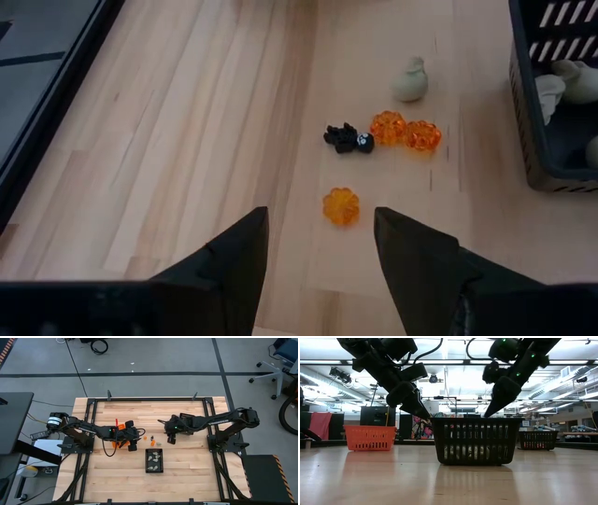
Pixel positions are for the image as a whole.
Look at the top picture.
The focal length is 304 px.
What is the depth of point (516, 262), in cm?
15.7
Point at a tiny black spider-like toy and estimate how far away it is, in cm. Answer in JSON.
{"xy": [349, 140], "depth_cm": 20.6}
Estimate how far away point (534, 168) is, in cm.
15.2
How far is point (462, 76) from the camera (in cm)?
21.2
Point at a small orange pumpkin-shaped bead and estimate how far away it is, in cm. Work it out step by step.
Location: (341, 205)
Endpoints: (322, 207), (359, 207)
Size in the image = 359 - 322 = 37 px
True size ≈ 2.2 cm
Distance = focal length * true size / size in the image = 304 * 2.2 / 37 = 18.1 cm
